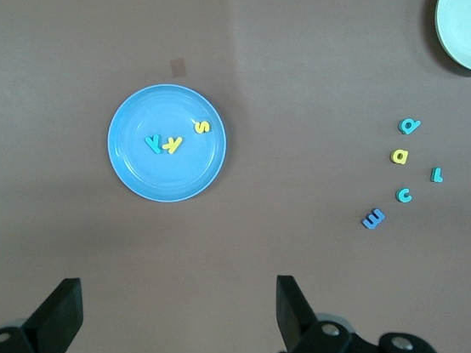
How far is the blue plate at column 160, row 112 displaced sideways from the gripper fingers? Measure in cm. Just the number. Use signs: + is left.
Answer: 6.1
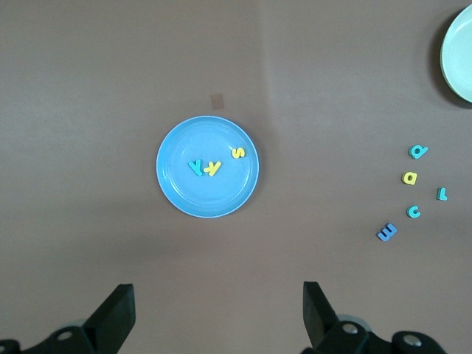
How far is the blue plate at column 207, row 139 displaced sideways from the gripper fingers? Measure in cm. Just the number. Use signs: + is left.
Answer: 5.1
